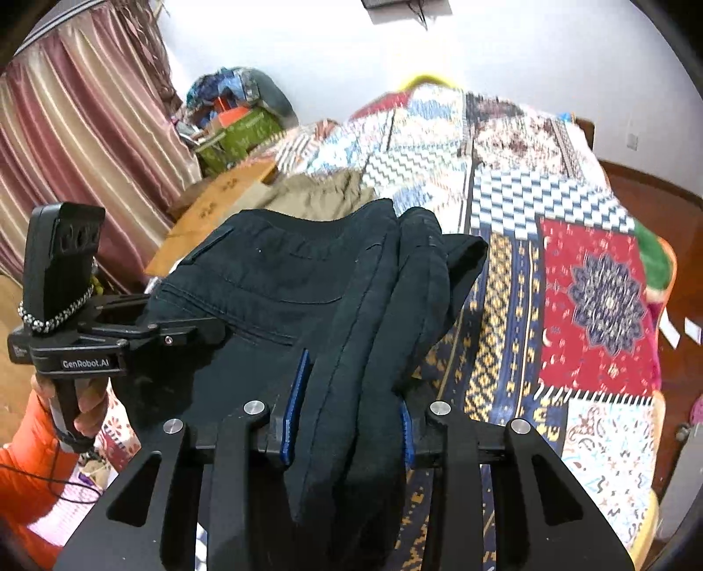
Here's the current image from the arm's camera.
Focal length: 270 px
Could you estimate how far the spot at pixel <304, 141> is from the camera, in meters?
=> 0.951 meters.
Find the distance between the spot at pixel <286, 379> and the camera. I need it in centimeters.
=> 9.3 centimeters.
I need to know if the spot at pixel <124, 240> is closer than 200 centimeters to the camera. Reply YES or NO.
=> YES.
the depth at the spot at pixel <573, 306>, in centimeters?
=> 19.5 centimeters.
